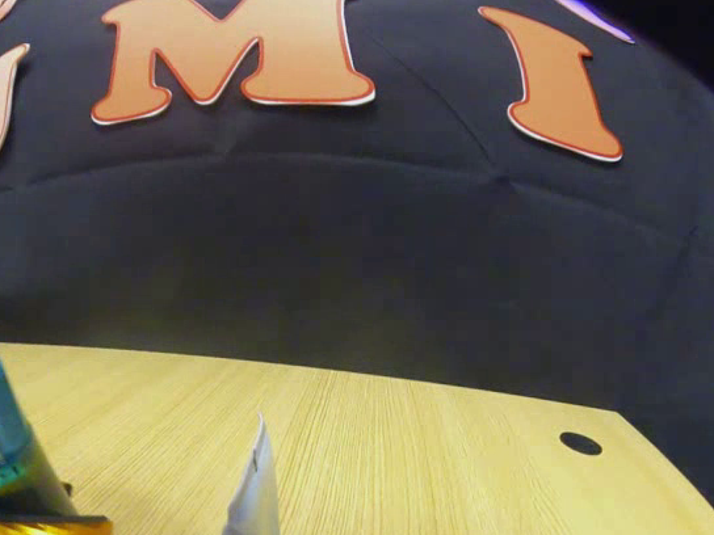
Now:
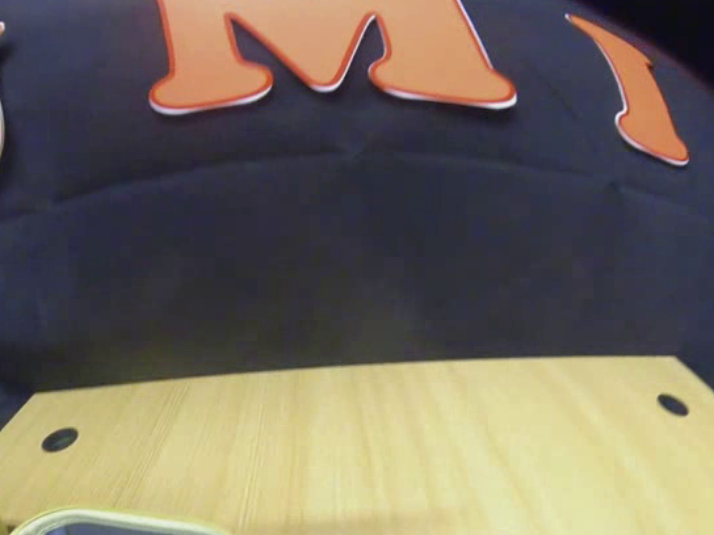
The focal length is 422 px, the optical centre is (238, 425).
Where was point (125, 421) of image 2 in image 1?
[29, 364]
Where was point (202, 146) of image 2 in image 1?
[121, 150]
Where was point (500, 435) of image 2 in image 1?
[318, 417]
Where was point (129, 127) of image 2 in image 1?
[79, 134]
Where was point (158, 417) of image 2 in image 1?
[52, 365]
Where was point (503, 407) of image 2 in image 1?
[346, 400]
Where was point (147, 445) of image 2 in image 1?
[28, 379]
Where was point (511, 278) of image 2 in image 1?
[375, 272]
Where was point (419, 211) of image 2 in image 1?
[276, 202]
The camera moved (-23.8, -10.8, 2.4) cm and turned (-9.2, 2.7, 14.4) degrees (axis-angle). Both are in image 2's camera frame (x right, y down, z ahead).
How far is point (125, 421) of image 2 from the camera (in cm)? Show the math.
In image 1: (29, 364)
Lens distortion: too large to triangulate
Depth ≈ 54.9 cm
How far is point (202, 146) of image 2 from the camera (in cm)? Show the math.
In image 1: (121, 150)
Lens distortion: too large to triangulate
Depth ≈ 31.9 cm
